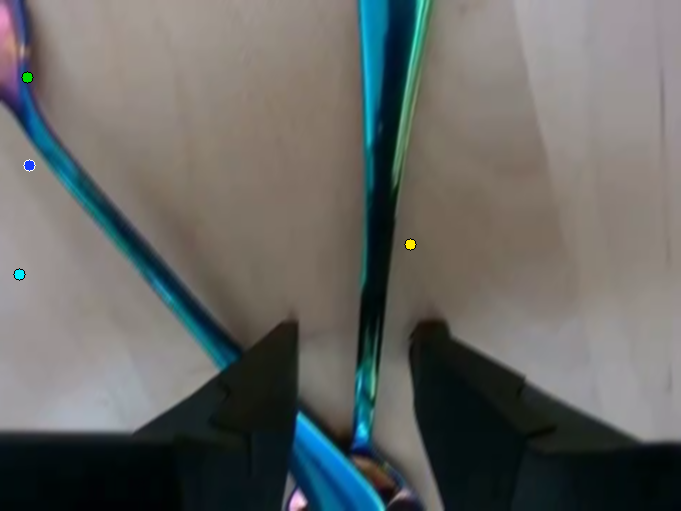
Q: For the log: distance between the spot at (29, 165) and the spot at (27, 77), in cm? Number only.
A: 1.7
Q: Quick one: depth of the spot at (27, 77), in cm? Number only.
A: 8.3
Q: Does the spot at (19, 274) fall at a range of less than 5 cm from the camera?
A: No
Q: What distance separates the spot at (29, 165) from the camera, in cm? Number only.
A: 8.9
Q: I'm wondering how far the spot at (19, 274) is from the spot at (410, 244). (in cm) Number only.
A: 8.7
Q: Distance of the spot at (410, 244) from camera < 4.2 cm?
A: No
